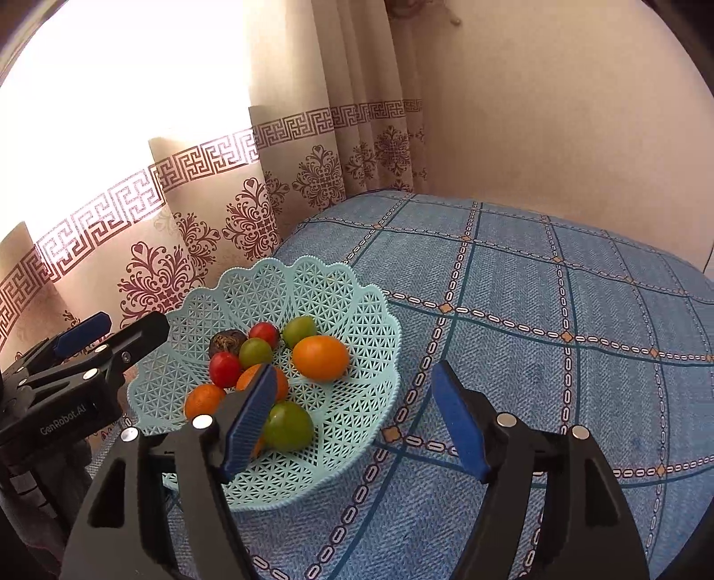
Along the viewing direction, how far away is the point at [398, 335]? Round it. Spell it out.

sixteen centimetres

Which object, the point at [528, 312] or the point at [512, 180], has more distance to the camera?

the point at [512, 180]

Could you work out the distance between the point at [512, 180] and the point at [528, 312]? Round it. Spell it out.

eighty-eight centimetres

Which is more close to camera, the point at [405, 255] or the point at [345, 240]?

the point at [405, 255]

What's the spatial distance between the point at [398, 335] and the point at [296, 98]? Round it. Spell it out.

forty-five centimetres

